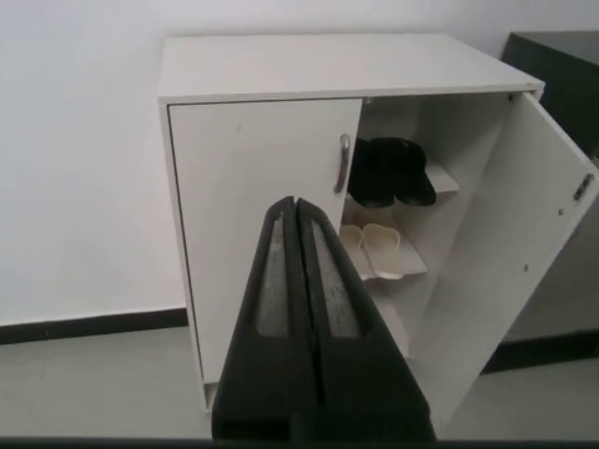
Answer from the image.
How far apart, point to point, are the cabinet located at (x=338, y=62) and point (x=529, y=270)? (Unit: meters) 0.385 m
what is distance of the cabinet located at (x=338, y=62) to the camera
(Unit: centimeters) 54.9 cm
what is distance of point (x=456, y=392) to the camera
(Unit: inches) 31.4 in
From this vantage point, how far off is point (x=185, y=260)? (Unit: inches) 21.7 in
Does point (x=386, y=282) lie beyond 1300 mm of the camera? No
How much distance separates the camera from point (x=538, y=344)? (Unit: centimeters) 100.3 cm
